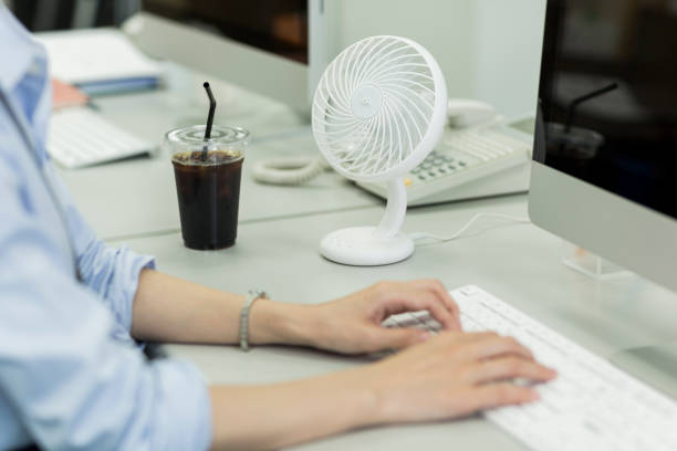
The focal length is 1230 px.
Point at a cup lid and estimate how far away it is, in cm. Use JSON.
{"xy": [215, 138], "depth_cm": 126.8}
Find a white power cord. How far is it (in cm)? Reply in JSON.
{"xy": [467, 227], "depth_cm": 130.1}
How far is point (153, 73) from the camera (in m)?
1.954
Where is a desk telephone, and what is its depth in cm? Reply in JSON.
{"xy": [450, 163], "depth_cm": 137.0}
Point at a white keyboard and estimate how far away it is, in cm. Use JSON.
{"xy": [90, 139], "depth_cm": 161.1}
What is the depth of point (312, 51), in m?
1.418
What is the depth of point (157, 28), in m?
1.867
